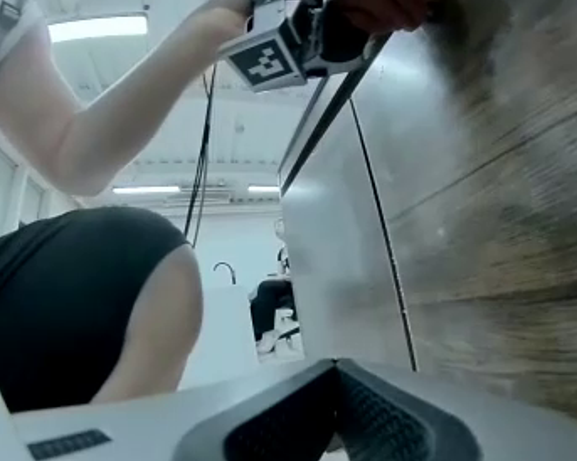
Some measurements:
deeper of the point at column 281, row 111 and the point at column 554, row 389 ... the point at column 281, row 111
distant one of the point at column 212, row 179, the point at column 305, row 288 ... the point at column 212, row 179
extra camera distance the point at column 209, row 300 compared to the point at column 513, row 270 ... 1.674 metres
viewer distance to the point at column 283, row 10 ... 0.172 metres
